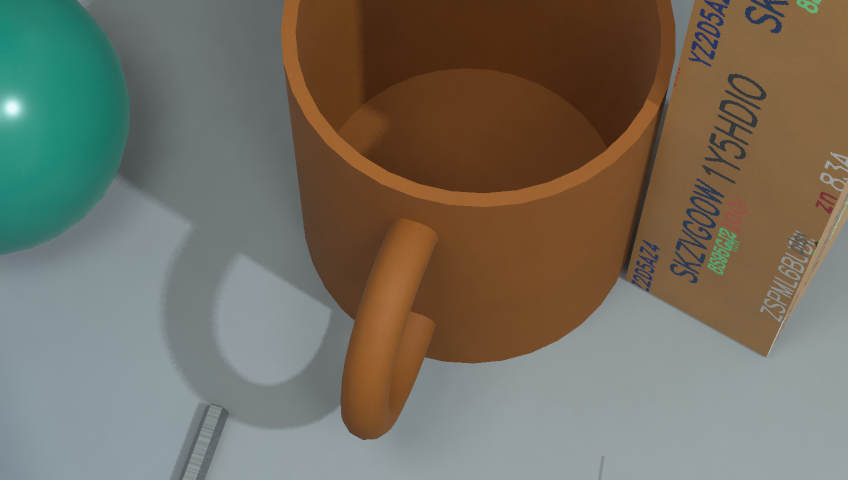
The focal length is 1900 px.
What's the depth to point x=392, y=126?
[1] 1021 mm [2] 2216 mm [3] 470 mm
=> [3]
Estimate depth: the mug at x=474, y=134.
[1] 270 mm [2] 814 mm [3] 469 mm
=> [3]
please estimate depth for point x=468, y=463
[1] 899 mm [2] 438 mm [3] 627 mm
=> [2]
Would you say point x=710, y=319 sits under 200 mm away from the camera?
[1] Yes [2] No
=> [2]
Tell me how far it is between the mug at x=474, y=134 and point x=710, y=319.
[1] 74 mm [2] 135 mm [3] 248 mm [4] 40 mm
=> [1]
Measure point x=392, y=126 to point x=606, y=407, straight line.
[1] 88 mm [2] 125 mm
=> [1]
please estimate depth for point x=606, y=407
[1] 292 mm [2] 443 mm
=> [2]
Range to point x=212, y=98?
[1] 478 mm [2] 928 mm [3] 1804 mm
=> [1]
